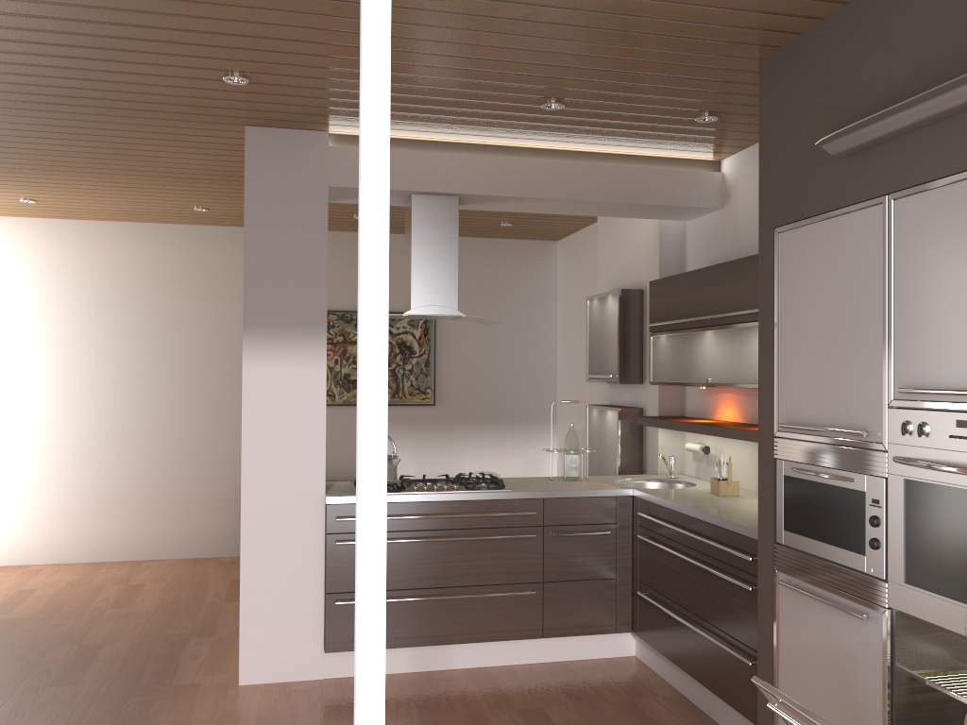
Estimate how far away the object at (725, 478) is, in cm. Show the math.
Edges: (724, 456), (724, 496)
Physical size ~ 20.1 cm
Apparent size = 496 - 456 = 40 px
Focal length ~ 840 px
Distance = focal length * physical size / apparent size = 840 * 20.1 / 40 = 422.1 cm
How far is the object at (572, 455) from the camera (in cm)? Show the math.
Edges: (572, 423), (572, 480)
Physical size ~ 32.5 cm
Apparent size = 480 - 423 = 57 px
Distance = focal length * physical size / apparent size = 840 * 32.5 / 57 = 478.9 cm
